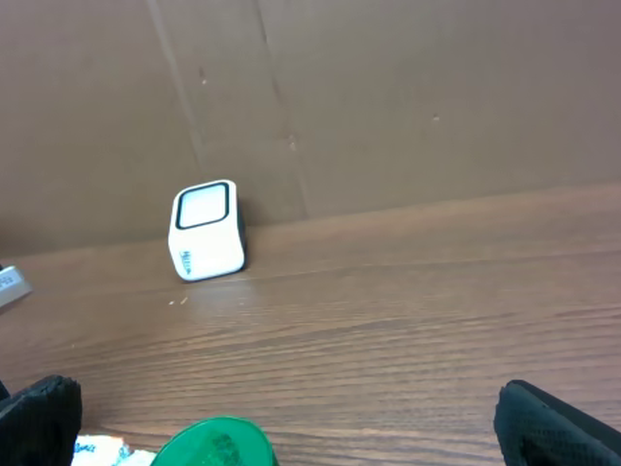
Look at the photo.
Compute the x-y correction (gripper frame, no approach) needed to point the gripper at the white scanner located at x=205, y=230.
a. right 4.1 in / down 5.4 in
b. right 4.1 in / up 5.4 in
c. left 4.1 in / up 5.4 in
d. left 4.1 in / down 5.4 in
d
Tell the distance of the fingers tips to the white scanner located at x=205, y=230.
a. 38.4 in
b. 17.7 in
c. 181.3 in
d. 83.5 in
b
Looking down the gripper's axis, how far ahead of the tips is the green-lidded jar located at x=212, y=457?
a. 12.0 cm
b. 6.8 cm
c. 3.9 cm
b
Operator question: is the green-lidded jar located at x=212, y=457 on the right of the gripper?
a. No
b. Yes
a
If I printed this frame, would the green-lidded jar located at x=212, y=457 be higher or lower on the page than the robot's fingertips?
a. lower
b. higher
a
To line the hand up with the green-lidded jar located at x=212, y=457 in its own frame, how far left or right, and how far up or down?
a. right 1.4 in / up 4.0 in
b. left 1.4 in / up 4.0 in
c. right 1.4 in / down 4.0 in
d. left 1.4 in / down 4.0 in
d
